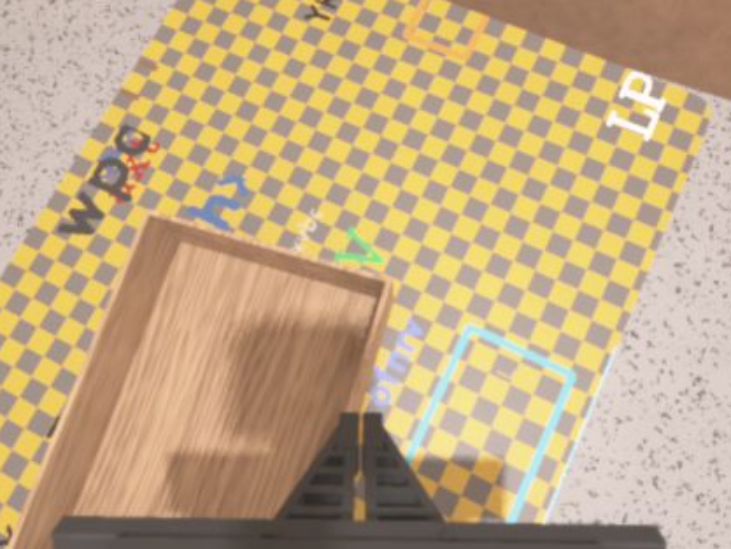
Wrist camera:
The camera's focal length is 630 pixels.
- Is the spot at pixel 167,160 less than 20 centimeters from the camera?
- no
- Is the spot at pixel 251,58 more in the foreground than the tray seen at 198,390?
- no
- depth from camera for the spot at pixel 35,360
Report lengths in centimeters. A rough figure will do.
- About 32 centimeters from the camera.
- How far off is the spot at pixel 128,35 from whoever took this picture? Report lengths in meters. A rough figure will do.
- Maybe 0.36 meters.
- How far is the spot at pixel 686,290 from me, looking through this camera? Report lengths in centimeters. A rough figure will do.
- Estimated at 30 centimeters.
